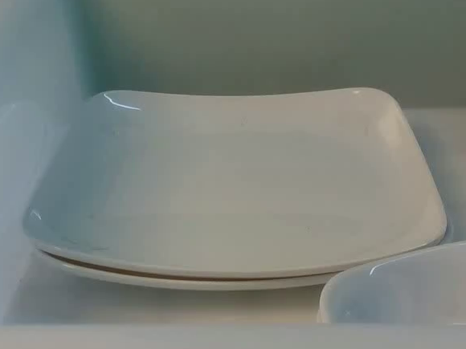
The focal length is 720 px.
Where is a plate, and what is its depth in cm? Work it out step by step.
Location: (210, 187)
Edge pixels: (38, 186), (433, 181)
Size in pixels = sqrt((433 - 38)^2 + (186 - 181)^2) = 395 px
True size: about 24.0 cm
Distance from the camera = focal length * true size / size in pixels = 720 * 24.0 / 395 = 43.7 cm
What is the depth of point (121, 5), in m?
0.557
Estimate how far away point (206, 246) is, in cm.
41.8
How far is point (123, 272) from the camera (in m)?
0.376
